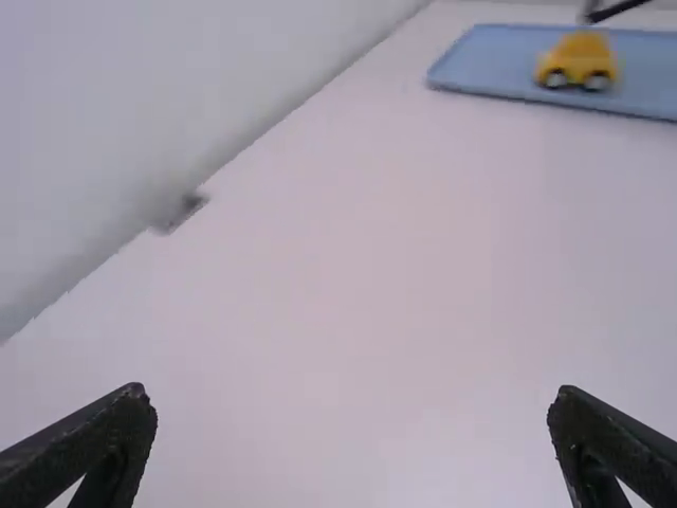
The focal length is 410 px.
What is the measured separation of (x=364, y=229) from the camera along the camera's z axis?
0.39 meters

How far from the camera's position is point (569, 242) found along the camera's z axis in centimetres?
35.6

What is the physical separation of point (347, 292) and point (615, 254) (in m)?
0.23

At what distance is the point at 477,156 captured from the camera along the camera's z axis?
461mm

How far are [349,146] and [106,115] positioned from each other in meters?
0.25

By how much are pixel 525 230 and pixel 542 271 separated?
51mm

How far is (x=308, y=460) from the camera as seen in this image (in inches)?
9.72

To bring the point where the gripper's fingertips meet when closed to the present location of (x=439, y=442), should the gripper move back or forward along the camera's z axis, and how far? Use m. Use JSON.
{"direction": "forward", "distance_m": 0.153}

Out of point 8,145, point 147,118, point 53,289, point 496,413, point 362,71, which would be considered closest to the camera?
point 496,413

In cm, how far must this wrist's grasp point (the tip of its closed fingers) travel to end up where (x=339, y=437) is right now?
17.8

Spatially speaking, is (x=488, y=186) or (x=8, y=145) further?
(x=488, y=186)

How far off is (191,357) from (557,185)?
0.37 meters

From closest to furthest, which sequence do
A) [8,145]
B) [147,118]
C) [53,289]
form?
[8,145]
[53,289]
[147,118]

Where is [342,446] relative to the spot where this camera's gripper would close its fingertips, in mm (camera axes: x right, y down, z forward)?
(-4, 80, 157)

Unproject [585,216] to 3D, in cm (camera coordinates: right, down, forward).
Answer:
(21.9, -3.8, 37.8)

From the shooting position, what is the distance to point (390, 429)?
257 millimetres

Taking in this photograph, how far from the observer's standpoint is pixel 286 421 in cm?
26.5

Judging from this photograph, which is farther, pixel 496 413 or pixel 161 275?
pixel 161 275

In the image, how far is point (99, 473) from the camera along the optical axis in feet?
0.27

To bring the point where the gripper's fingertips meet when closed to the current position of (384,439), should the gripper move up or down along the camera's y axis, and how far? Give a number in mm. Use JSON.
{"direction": "down", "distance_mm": 77}

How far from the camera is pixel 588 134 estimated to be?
1.555 ft

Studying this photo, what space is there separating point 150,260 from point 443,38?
63.3cm

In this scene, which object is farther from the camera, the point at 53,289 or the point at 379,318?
the point at 53,289

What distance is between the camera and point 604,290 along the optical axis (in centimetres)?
31.7

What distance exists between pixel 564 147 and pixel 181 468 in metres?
0.47

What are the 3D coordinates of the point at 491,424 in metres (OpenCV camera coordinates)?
(0.089, 0.103, 0.253)

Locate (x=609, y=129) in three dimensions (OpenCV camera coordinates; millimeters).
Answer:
(306, -150, 478)
